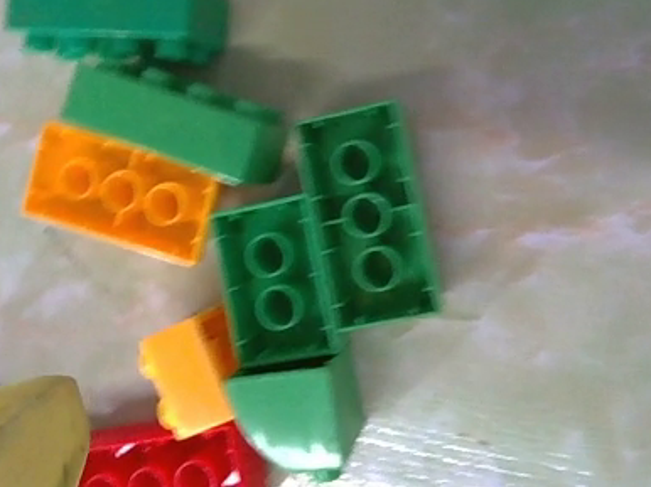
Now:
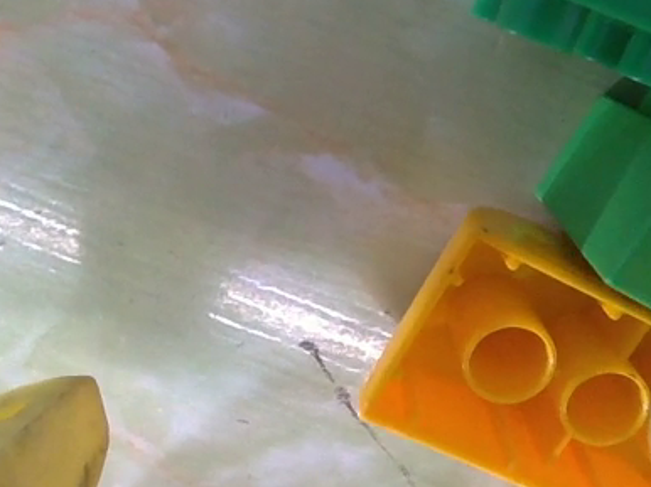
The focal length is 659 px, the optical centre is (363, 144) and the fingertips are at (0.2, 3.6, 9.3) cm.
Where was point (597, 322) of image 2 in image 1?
[107, 153]
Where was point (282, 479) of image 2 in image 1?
[53, 309]
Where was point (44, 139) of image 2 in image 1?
out of view
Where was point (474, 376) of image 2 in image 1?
[66, 188]
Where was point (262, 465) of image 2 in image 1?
[43, 303]
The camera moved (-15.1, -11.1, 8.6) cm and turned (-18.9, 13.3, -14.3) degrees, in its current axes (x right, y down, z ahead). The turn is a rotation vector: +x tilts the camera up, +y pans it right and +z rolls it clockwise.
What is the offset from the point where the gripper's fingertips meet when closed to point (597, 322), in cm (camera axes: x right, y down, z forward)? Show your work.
In image 1: (107, 153)
Lens distortion: small
Without the rotation = (107, 153) rotated by (18.9, -13.3, 14.3) degrees = (-81, -187)
Parallax in x = -81 − 597 = -678 px
Pixels from centre = -81 − 363 = -444 px
Depth = (focal length × move right − pixels from centre × move ahead) ÷ parallax = (659 × (-15.1) − (-444) × 8.6) ÷ (-678) = (-9950.9 − (-3818.4)) ÷ (-678) = -6132.5 ÷ (-678) = 9.0 cm
Right of the camera = (x − centre x) × depth ÷ focal length = (597 − 363) × 9.0 ÷ 659 = 3.2 cm
Down from the camera = (y − centre y) × depth ÷ focal length = (322 − 144) × 9.0 ÷ 659 = 2.4 cm
Offset = (right, down, depth) − fingertips = (3.2, 2.4, 9.0) − (0.2, 3.6, 9.3) = (3.0, -1.2, -0.3) cm
Between the fingers? maybe
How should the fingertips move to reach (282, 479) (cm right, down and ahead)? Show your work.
In image 1: (53, 309)
Lens distortion: small
Without the rotation = (53, 309) rotated by (18.9, -13.3, 14.3) degrees = (-165, -17)
Parallax in y = -17 − 479 = -496 px
Pixels from centre = -17 − 144 = -161 px
Depth = (focal length × move down − pixels from centre × move ahead) ÷ parallax = (659 × (-11.1) − (-161) × 8.6) ÷ (-496) = (-7314.9 − (-1384.6)) ÷ (-496) = -5930.3 ÷ (-496) = 12.0 cm
Right of the camera = (x − centre x) × depth ÷ focal length = (282 − 363) × 12.0 ÷ 659 = -1.5 cm
Down from the camera = (y − centre y) × depth ÷ focal length = (479 − 144) × 12.0 ÷ 659 = 6.1 cm
Offset = (right, down, depth) − fingertips = (-1.5, 6.1, 12.0) − (0.2, 3.6, 9.3) = (-1.7, 2.5, 2.7) cm
Between the fingers? no
